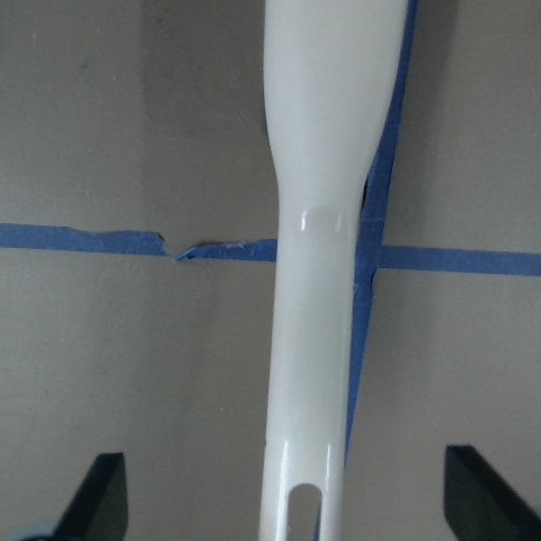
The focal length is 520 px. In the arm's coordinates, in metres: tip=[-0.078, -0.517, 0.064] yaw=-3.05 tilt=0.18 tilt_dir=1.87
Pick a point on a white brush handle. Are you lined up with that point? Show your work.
White brush handle: at (331, 50)
Where the gripper would land: (281, 460)
Offset right in the picture ≈ 0.017 m
Offset up in the picture ≈ 0.119 m
Picture right, in the arm's axes = (cos(yaw), sin(yaw)) = (cos(-3.05), sin(-3.05)) = (-0.996, -0.091)
Picture up, in the arm's axes = (-sin(yaw), cos(yaw)) = (0.091, -0.996)
Move = offset right × picture right + offset up × picture up = 0.017 × (-0.996, -0.091) + 0.119 × (0.091, -0.996) = (-0.006, -0.120) m
Goal = tip + move = (-0.078, -0.517) + (-0.006, -0.120) = (-0.084, -0.637) m
Distance to move = √((-0.006)² + (-0.120)²) = 0.120 m
Lined up (within 0.02 m)? 0.120 ≥ 0.02, so no
